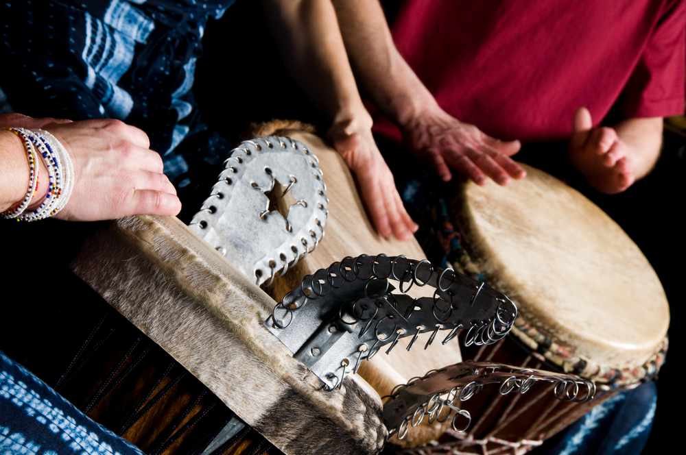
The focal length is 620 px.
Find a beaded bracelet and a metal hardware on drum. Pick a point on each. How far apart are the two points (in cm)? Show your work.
Beaded bracelet: pixel (51, 176), depth ≈ 49.7 cm
Metal hardware on drum: pixel (381, 312), depth ≈ 48.6 cm
Offset in the image plane ≈ 28.6 cm
Depth offset = 49.7 - 48.6 = 1.1 cm
Straight-line distance = √(offset in the image plane² + depth offset²) = √(28.6² + 1.1²) = 28.6 cm
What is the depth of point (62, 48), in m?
0.69
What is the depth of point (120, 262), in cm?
49.3
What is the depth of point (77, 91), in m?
0.68
